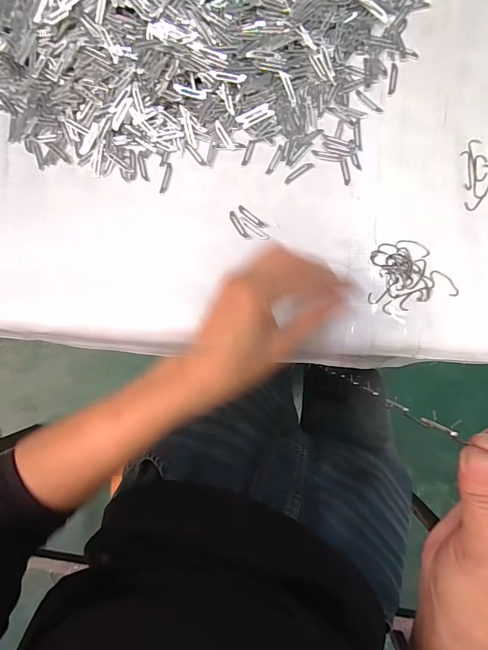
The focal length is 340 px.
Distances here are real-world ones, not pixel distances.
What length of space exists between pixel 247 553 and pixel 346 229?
32.1cm

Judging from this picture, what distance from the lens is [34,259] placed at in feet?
1.173

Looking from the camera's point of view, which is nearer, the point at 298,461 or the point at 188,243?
the point at 188,243

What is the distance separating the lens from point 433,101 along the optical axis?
33.5 cm

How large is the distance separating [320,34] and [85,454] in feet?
1.371

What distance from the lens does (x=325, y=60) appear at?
33.2 cm

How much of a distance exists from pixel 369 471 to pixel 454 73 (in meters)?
0.442

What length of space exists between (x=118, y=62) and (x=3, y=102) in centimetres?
13.1

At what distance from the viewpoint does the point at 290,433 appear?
0.414m

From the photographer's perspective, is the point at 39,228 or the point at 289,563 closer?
the point at 289,563

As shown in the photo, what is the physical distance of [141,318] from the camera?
355 millimetres

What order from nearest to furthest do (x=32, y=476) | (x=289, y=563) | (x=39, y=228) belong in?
(x=32, y=476)
(x=289, y=563)
(x=39, y=228)

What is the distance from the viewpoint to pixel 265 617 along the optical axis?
0.297 metres

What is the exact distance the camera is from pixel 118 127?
344 mm

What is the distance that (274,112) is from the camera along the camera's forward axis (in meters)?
0.340

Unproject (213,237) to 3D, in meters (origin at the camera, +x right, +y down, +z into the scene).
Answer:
(-0.031, -0.089, 0.347)

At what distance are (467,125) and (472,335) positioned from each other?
20.5 cm

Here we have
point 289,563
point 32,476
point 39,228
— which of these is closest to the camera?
point 32,476

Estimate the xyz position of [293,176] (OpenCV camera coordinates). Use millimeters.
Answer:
(50, -149, 343)

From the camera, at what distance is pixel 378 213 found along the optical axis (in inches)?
13.32

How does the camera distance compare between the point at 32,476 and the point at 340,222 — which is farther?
the point at 340,222

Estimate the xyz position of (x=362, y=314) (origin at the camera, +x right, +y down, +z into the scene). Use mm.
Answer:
(117, -11, 340)

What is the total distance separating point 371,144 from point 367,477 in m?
0.376
